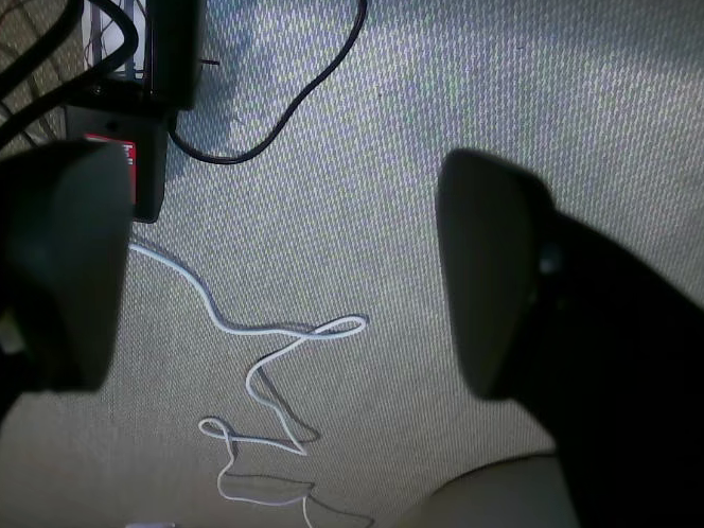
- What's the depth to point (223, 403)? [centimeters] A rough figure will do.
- Estimated at 95 centimeters.
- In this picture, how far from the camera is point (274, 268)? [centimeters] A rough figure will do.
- Maybe 77 centimeters.
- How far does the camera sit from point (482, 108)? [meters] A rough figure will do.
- Maybe 0.64 meters.
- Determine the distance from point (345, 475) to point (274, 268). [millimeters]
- 536 millimeters or so.
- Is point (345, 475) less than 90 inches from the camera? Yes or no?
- Yes
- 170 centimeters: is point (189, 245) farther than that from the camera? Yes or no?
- No
